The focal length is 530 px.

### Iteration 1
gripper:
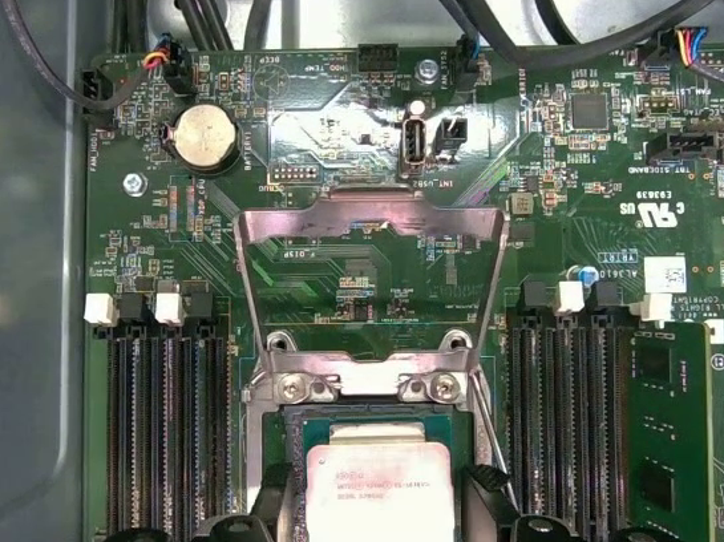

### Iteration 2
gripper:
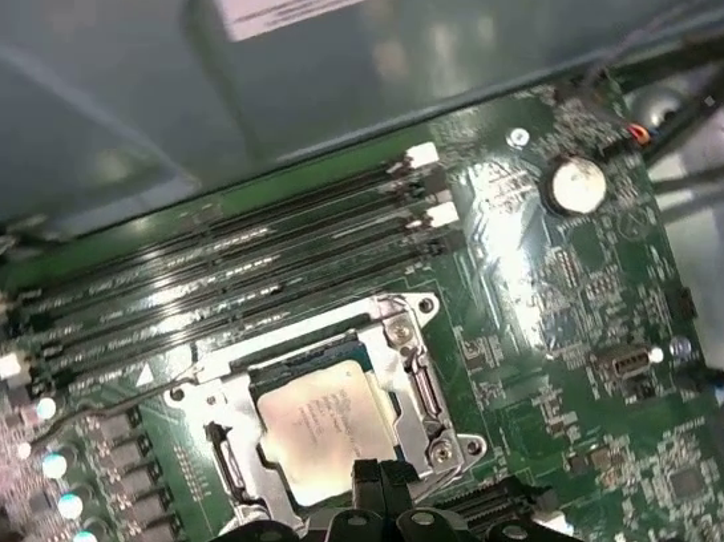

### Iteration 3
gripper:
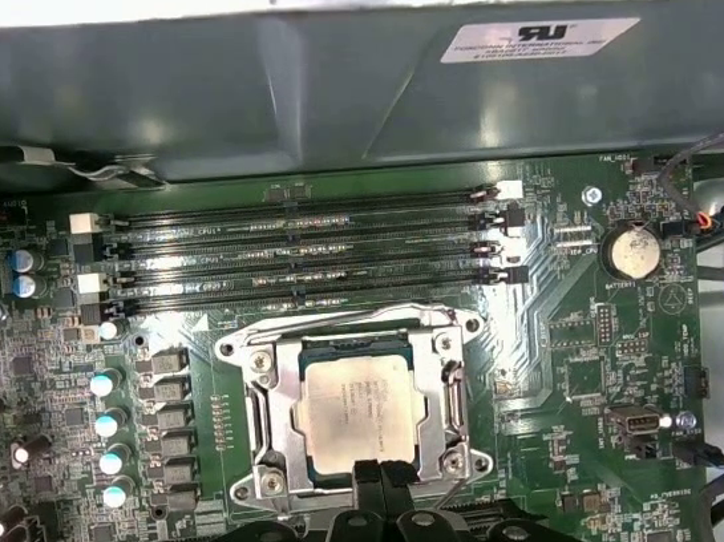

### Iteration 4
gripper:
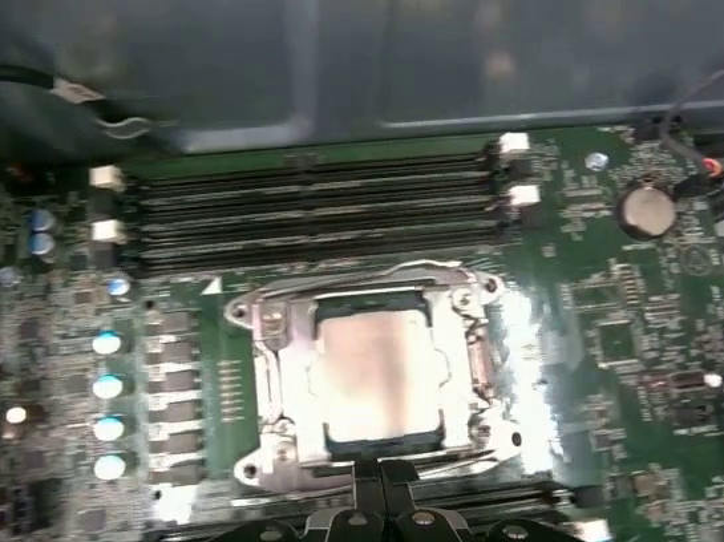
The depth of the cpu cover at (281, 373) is 18 cm.
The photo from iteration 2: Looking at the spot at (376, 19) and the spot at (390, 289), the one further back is the spot at (390, 289).
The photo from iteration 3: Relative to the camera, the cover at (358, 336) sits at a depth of 20 cm.
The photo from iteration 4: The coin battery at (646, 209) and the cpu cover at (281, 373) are 15 cm apart.
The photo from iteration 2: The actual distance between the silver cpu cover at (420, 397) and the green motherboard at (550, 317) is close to 6 cm.
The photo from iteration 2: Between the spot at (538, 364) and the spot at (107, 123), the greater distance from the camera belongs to the spot at (538, 364).
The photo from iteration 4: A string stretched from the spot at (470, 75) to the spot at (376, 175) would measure 5 cm.
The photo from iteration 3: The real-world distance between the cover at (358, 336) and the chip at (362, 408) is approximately 3 cm.
